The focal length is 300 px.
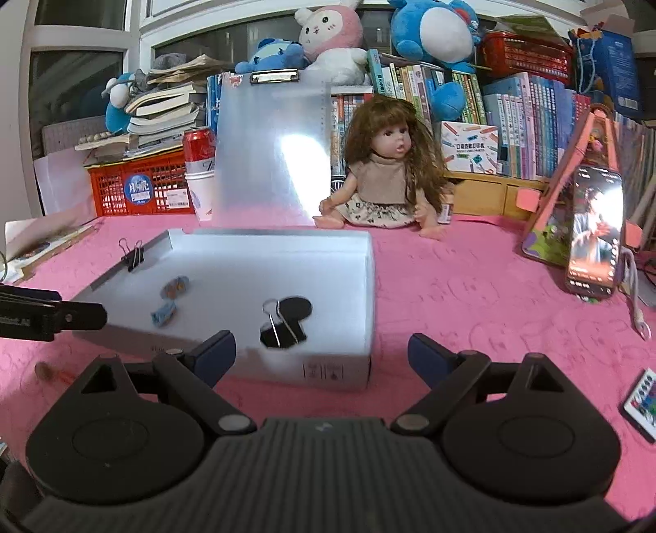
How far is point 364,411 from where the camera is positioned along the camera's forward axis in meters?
0.188

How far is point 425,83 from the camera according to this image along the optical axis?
1.751ft

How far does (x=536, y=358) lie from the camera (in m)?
0.074

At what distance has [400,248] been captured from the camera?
0.434m

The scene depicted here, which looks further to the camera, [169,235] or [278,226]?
[278,226]

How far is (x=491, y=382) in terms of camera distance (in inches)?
3.02

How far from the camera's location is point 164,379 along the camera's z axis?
70 millimetres

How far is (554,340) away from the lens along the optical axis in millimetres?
229

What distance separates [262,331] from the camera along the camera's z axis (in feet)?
0.808

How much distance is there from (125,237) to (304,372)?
0.511 metres

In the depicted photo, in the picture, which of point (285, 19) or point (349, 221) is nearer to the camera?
point (349, 221)

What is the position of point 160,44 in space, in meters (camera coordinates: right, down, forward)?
(-0.529, -0.699, 0.696)

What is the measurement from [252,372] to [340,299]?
5.14 inches

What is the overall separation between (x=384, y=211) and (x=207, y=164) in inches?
13.48

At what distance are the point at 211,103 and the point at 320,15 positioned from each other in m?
0.329

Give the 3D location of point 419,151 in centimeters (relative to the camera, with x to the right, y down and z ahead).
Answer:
(15.9, -18.2, 47.2)

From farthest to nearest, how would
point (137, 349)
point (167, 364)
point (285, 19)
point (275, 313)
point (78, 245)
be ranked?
point (285, 19), point (78, 245), point (275, 313), point (137, 349), point (167, 364)

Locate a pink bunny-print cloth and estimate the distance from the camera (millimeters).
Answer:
[472, 295], 314 millimeters
